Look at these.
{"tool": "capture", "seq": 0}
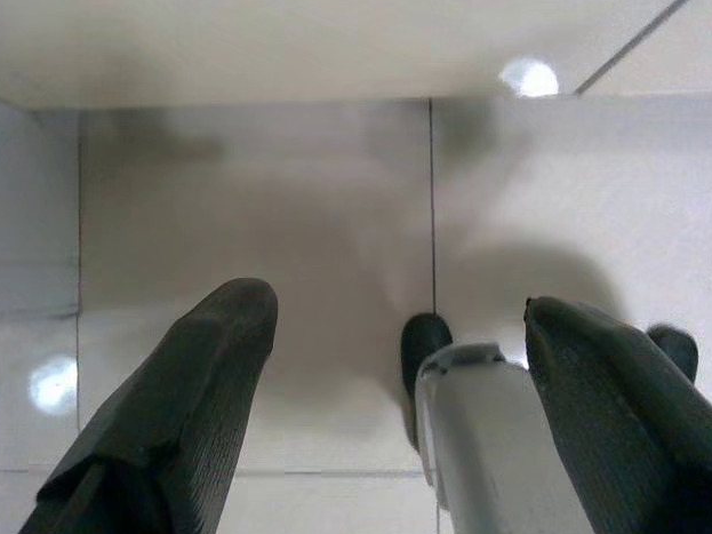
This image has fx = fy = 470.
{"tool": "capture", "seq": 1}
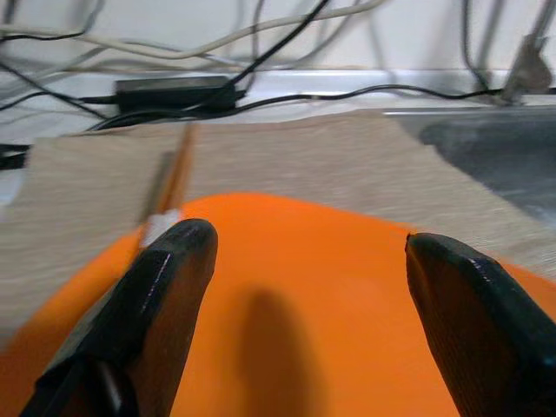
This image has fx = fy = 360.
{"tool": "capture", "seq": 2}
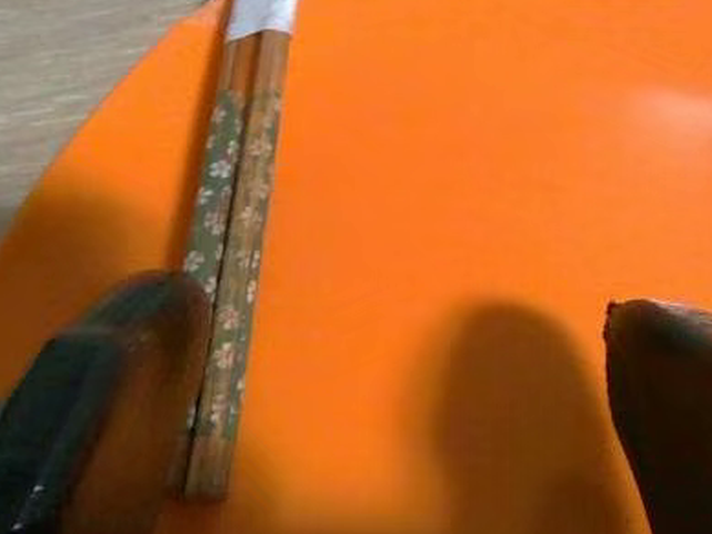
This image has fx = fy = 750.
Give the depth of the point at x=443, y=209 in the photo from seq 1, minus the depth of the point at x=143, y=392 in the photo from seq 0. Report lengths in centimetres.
18.2cm
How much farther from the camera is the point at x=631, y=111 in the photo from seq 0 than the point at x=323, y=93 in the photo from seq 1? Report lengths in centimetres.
11.4cm
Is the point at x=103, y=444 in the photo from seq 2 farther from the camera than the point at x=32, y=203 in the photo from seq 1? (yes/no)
no
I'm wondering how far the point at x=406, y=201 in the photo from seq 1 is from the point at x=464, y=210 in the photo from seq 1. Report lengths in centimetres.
approximately 3.9cm
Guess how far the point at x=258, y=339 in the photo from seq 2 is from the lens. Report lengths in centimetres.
approximately 12.5cm
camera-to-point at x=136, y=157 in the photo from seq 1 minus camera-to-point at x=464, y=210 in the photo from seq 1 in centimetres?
approximately 3.7cm
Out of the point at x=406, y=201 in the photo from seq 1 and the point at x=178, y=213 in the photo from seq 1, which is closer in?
the point at x=178, y=213 in the photo from seq 1
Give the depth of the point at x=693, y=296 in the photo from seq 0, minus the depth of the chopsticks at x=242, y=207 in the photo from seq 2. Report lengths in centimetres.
47.3cm
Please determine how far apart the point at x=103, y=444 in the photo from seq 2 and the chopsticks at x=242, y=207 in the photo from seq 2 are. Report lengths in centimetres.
approximately 7.1cm
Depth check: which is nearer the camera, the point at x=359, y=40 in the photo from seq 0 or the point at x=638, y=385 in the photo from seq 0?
the point at x=638, y=385 in the photo from seq 0
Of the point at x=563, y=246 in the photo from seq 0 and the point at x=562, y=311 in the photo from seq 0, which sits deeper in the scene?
the point at x=563, y=246 in the photo from seq 0
